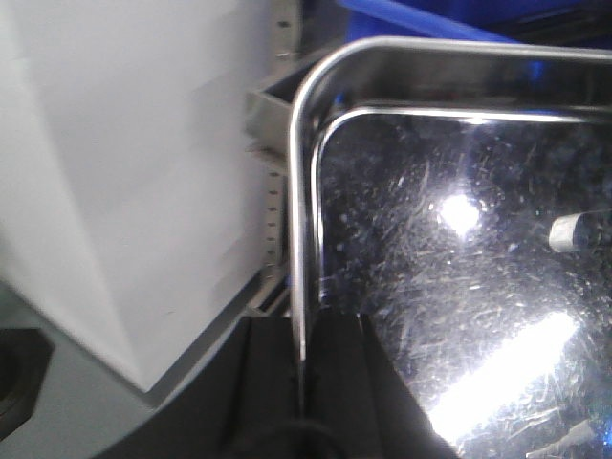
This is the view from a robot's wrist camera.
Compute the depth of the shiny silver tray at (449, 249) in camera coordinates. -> 17.8 cm from the camera.
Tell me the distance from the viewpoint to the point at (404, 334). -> I'd estimate 17.1 cm.
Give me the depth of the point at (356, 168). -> 17.8 cm, roughly.
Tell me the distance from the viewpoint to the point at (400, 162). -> I'd say 18.2 cm.
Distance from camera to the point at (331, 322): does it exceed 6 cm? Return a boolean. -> true
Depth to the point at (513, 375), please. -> Maybe 17.2 cm.
